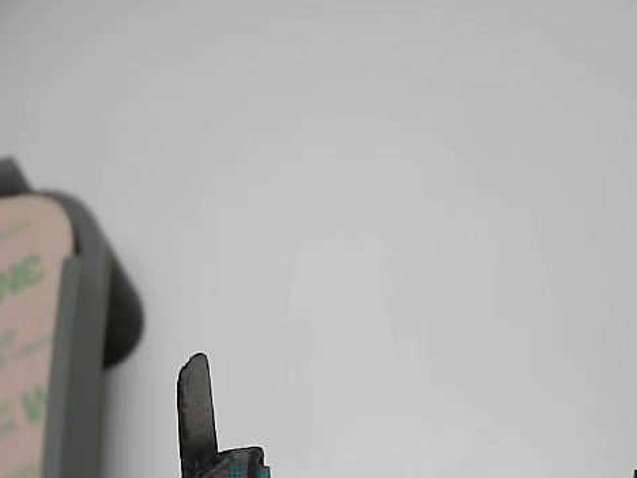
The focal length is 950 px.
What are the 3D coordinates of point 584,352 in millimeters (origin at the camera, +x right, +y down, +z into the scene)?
(98, 41, 333)

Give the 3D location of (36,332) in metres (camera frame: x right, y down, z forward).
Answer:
(-0.094, 0.030, 0.299)

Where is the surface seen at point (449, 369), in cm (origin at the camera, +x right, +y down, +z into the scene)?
(4.8, 4.7, 33.8)

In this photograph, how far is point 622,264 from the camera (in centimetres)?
35.0

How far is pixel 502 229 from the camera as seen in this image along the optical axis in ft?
1.202

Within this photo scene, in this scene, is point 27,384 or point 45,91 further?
point 45,91

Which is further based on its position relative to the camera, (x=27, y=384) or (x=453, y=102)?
(x=453, y=102)

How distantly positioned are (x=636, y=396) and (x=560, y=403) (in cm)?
2.9

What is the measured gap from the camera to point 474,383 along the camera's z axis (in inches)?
13.13

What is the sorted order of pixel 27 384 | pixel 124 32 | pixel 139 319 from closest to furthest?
pixel 27 384 → pixel 139 319 → pixel 124 32

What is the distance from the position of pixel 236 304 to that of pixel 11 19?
0.241m

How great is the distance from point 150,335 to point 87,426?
8.3 cm

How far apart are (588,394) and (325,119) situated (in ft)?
0.548

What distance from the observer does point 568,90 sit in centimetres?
40.1

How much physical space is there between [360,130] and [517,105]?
0.070m

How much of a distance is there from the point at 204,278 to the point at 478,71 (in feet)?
0.504

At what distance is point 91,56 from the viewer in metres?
0.458

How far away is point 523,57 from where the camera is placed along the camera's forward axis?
415 mm

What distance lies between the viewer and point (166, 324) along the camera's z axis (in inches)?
14.40

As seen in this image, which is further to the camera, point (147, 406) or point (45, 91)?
point (45, 91)

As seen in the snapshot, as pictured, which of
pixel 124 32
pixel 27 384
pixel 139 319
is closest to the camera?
pixel 27 384

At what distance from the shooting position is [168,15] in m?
0.465

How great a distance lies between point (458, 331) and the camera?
34.5 centimetres
